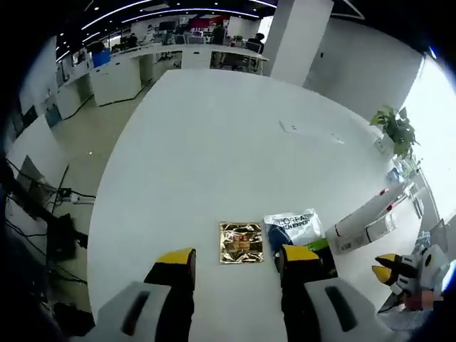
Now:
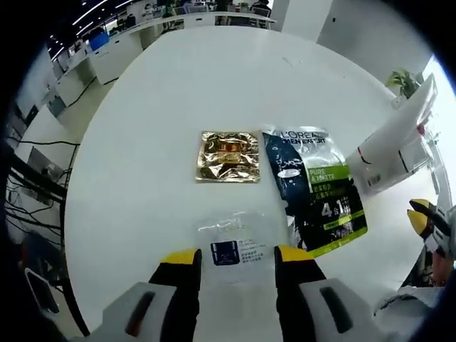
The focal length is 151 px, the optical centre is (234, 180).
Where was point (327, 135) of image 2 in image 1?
[312, 215]
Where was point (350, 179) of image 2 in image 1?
[327, 246]
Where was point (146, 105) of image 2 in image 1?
[163, 183]
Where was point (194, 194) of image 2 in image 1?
[219, 273]
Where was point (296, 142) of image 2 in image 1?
[289, 227]
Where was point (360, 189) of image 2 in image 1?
[335, 252]
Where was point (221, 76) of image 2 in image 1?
[229, 156]
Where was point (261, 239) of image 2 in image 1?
[264, 296]
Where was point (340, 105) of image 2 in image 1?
[326, 176]
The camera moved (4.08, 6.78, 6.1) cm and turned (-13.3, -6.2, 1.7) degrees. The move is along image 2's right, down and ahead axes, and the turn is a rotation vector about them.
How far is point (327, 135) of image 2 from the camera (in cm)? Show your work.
Same point in image 1: (312, 215)
Lens distortion: too large to triangulate
Depth ≈ 18.4 cm
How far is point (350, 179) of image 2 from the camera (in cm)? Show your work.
Same point in image 1: (327, 246)
Lens distortion: too large to triangulate
Depth ≈ 15.5 cm
